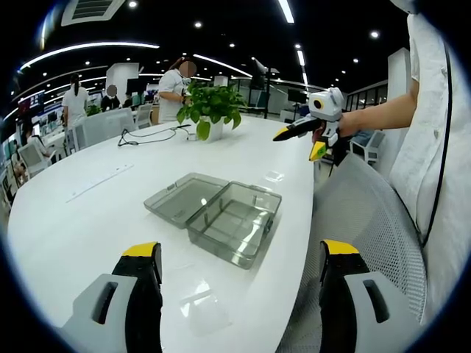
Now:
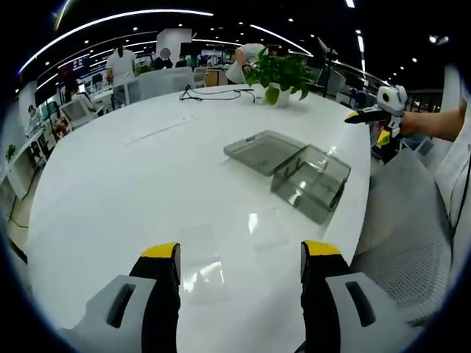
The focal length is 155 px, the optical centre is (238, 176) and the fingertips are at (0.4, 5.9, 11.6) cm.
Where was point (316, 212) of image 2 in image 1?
[242, 256]
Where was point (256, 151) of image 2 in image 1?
[177, 199]
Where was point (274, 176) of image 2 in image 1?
[188, 229]
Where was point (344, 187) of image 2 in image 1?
[272, 221]
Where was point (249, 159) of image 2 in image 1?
[166, 212]
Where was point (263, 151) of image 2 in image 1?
[185, 198]
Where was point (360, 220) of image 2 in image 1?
[303, 250]
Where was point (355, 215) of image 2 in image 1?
[296, 246]
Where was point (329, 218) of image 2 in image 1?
[261, 258]
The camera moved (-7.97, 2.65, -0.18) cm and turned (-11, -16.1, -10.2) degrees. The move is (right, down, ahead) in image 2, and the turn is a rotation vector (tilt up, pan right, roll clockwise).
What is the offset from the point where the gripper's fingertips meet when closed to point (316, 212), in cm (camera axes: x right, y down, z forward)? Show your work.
In image 1: (242, 256)
Lens distortion: too large to triangulate
Depth ≈ 21.2 cm
Right of the camera ≈ 11.8 cm
Down from the camera ≈ 5.5 cm
Offset = (right, down, depth) − fingertips = (11.8, 5.5, 21.2) − (0.4, 5.9, 11.6) = (11.4, -0.4, 9.6) cm
If I closed now, would that point be between the fingertips? no
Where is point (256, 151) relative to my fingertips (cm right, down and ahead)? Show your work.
In image 1: (177, 199)
Lens distortion: too large to triangulate
Depth ≈ 32.2 cm
Right of the camera = (x − centre x) × depth ÷ focal length = (256 − 238) × 32.2 ÷ 155 = 3.7 cm
Down from the camera = (y − centre y) × depth ÷ focal length = (151 − 176) × 32.2 ÷ 155 = -5.2 cm
Offset = (right, down, depth) − fingertips = (3.7, -5.2, 32.2) − (0.4, 5.9, 11.6) = (3.3, -11.1, 20.6) cm
If I closed now, would that point be between the fingertips? no
